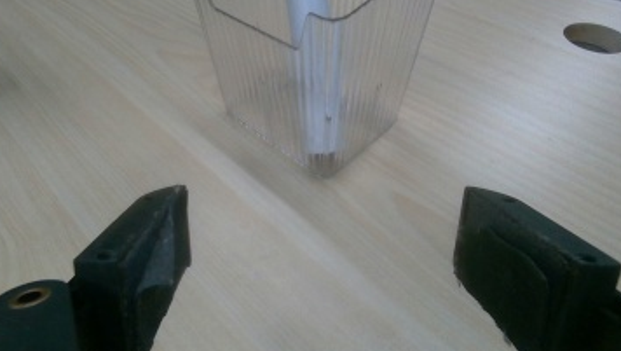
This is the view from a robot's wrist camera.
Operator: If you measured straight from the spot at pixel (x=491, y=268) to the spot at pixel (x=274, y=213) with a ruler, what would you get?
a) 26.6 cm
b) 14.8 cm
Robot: b)
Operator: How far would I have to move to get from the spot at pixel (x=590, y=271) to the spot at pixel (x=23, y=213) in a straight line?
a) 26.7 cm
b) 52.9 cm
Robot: a)
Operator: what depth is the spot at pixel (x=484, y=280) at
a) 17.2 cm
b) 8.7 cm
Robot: b)
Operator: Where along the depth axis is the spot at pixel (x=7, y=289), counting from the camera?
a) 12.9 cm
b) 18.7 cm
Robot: b)
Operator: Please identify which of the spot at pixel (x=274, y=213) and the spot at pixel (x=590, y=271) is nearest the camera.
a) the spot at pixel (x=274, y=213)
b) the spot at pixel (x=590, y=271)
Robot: b)
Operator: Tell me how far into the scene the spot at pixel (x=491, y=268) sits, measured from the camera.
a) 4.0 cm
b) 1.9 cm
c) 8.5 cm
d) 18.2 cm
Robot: c)
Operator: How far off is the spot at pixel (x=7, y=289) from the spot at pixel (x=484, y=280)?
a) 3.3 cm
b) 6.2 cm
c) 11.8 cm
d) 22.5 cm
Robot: d)
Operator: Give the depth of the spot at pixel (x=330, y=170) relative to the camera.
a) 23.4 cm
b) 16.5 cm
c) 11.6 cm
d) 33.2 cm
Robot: a)
